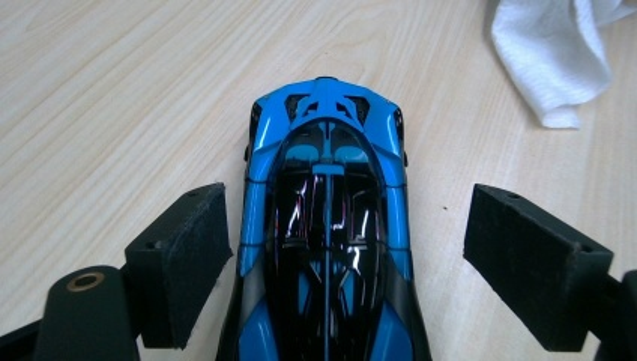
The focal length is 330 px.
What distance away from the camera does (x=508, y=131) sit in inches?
6.65

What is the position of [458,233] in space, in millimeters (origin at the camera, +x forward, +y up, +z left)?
(145, -24, -62)

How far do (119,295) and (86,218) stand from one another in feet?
0.365

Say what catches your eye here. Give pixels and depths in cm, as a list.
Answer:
- blue toy car (328, 224): 11.0 cm

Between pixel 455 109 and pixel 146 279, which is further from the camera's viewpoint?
pixel 455 109

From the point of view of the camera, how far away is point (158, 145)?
0.162 meters

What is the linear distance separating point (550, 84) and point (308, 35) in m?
0.136

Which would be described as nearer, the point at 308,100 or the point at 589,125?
the point at 308,100

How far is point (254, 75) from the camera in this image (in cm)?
18.2

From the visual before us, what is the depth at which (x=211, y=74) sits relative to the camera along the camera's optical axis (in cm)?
18.2

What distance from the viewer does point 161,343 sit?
0.222 feet

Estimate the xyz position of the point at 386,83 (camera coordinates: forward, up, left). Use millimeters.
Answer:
(181, 54, -38)

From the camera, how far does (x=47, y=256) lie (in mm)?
138

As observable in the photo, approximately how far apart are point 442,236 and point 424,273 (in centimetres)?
1.9

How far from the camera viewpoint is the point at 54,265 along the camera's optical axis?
13.6 cm

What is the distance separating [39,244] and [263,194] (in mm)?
103

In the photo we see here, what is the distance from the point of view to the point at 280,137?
13.6 centimetres

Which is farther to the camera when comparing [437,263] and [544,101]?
[544,101]
